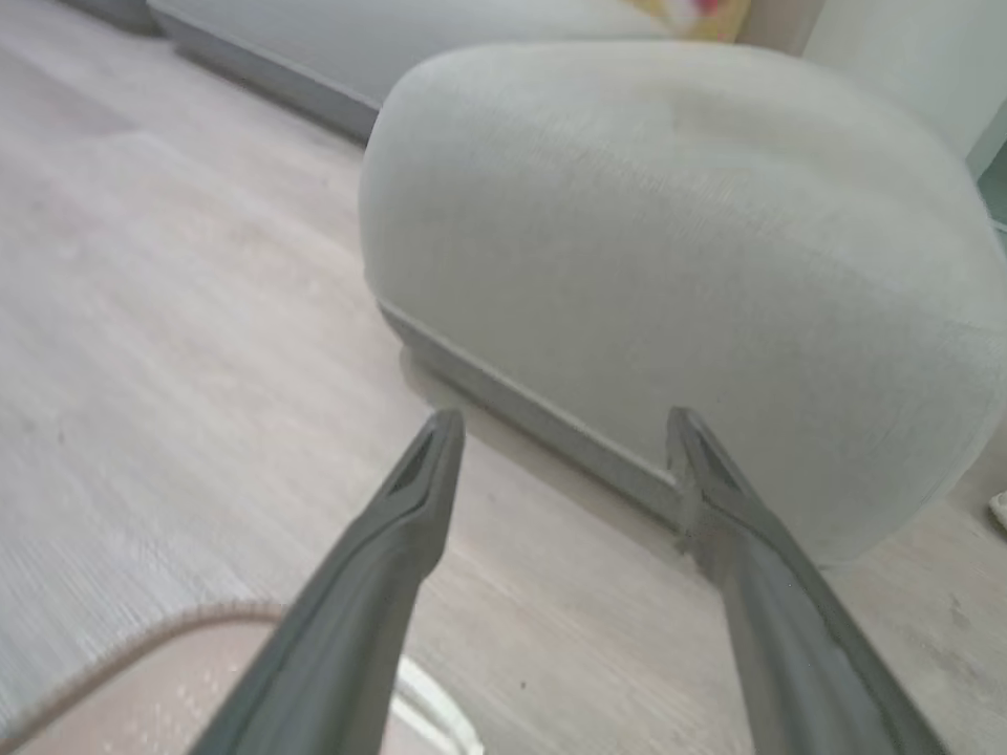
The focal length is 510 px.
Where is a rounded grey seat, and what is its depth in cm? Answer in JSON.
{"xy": [689, 230], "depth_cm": 37.4}
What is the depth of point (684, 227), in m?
0.38
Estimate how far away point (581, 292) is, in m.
0.42
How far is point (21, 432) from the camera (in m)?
0.47
